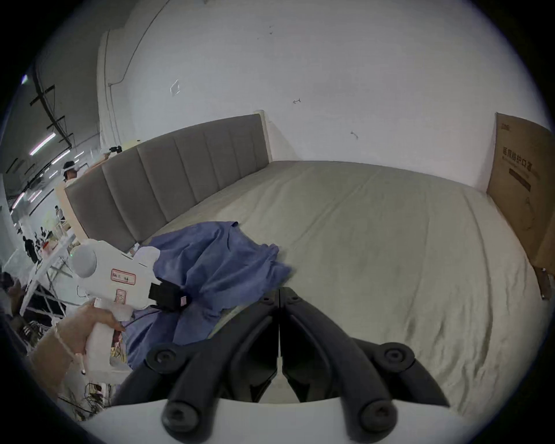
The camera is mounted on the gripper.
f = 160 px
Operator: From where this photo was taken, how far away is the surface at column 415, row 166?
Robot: About 0.650 metres
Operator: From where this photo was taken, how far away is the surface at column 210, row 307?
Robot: About 0.264 metres
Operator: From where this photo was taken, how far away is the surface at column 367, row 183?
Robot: About 0.591 metres
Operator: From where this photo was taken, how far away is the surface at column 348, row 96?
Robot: About 0.652 metres
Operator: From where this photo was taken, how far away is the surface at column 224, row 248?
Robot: About 0.398 metres
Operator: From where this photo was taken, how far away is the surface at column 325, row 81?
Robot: About 0.659 metres
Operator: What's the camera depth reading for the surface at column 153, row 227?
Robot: About 0.548 metres
